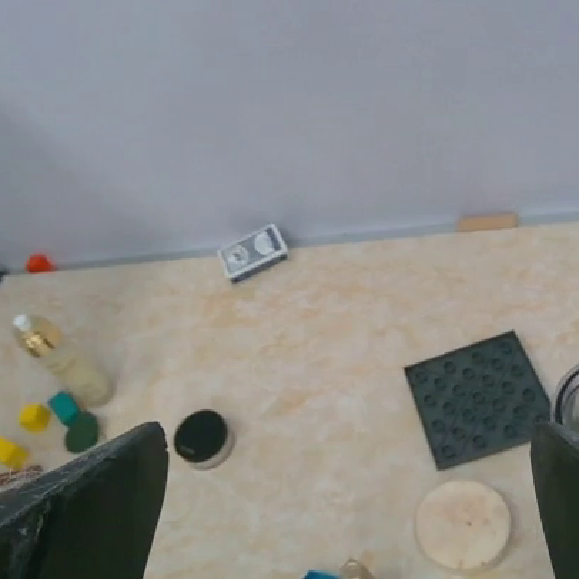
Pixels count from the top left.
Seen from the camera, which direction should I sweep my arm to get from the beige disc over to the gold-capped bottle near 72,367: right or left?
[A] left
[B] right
A
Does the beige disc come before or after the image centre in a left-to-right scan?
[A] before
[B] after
B
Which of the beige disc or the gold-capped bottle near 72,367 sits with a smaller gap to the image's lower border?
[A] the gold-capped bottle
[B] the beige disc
B
